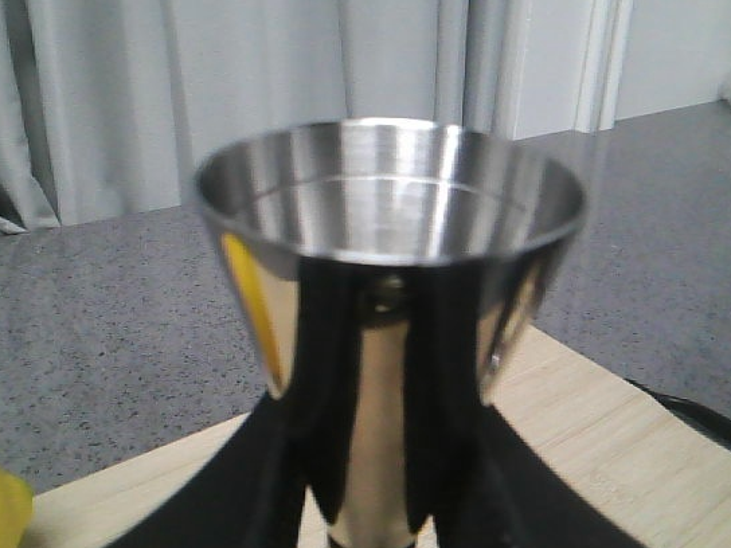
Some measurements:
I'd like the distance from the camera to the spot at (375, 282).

6.4cm.

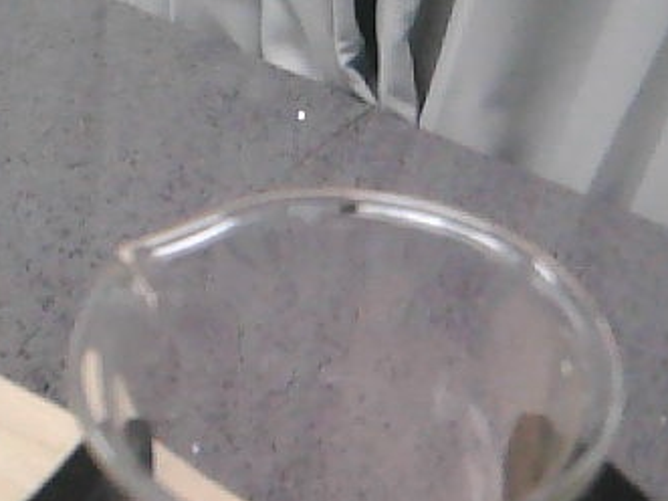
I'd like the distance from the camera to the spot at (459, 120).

56.8cm.

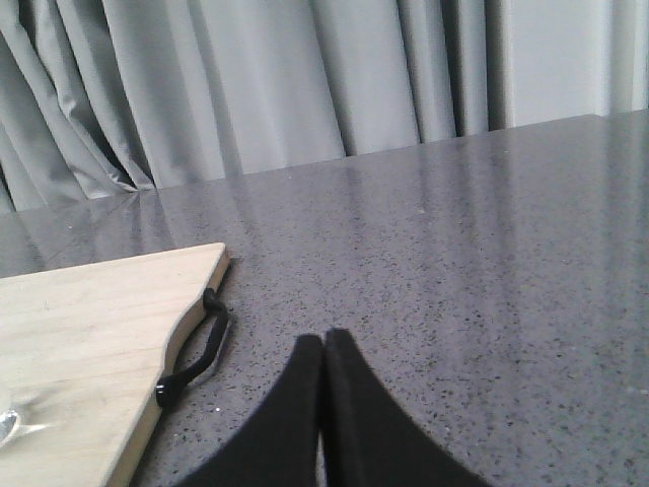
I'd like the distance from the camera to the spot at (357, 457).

6.7cm.

